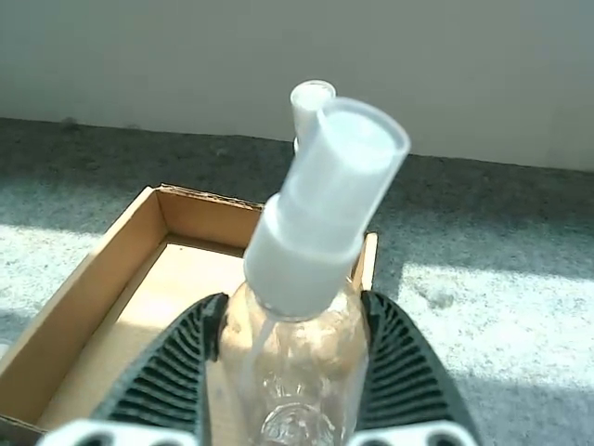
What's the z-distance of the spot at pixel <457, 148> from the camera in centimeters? 40.2 cm
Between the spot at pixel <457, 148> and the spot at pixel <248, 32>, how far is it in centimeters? 21.7 cm
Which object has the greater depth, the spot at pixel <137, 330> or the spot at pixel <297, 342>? The spot at pixel <137, 330>
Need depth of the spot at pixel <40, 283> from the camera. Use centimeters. 27.0 cm
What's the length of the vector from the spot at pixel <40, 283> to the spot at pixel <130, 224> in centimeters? 7.4 cm
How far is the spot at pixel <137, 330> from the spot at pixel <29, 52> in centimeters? 29.4 cm
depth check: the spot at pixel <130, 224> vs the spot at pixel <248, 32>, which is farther The spot at pixel <248, 32>
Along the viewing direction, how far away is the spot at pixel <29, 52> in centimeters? 37.6 cm
